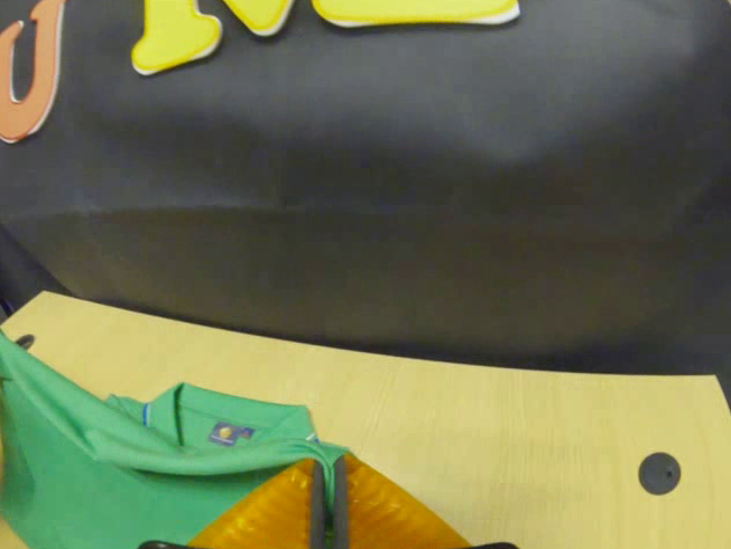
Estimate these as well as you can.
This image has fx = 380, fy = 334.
Give me the range from the camera to the pale wooden table at (509, 451). Reply in plain English. Answer: Roughly 0.26 m.
need distance the surface at (619, 326) to the collar at (214, 416)
Reply in plain English. Answer: The distance is about 0.41 m.
Looking at this photo, is the collar at (214, 416) farther from the camera than the surface at (320, 39)? Answer: yes
Straight-line distance, the surface at (595, 482) to the pale wooden table at (509, 451)? Reply in plain English. Answer: Straight line: 0.09 m.
How far off is the surface at (619, 326) from whoever took this picture? Reply in plain English. Answer: Somewhere near 0.31 m.
